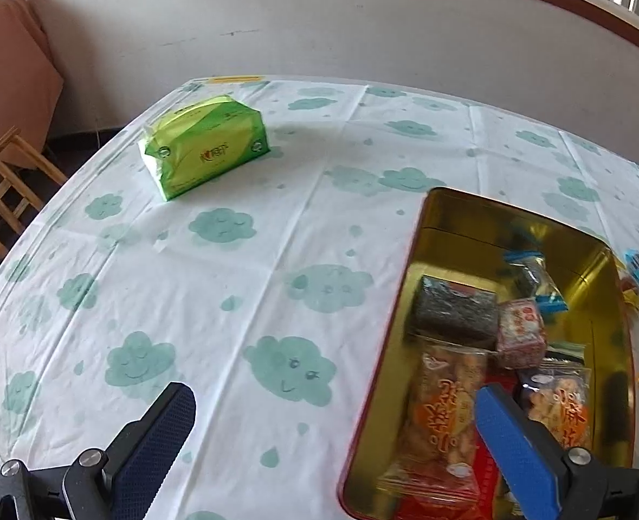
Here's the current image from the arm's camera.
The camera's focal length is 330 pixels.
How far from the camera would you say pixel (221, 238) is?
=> The camera is separated from pixel (221, 238) by 29 cm.
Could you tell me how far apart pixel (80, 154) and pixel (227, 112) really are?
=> A straight line from pixel (80, 154) to pixel (227, 112) would be 215 cm long.
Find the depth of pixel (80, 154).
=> Measured from the camera, pixel (80, 154) is 175 cm away.
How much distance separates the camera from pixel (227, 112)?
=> The z-distance from the camera to pixel (227, 112) is 33 cm.
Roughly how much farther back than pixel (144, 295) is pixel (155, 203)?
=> The depth gap between pixel (144, 295) and the farther pixel (155, 203) is 8 cm.
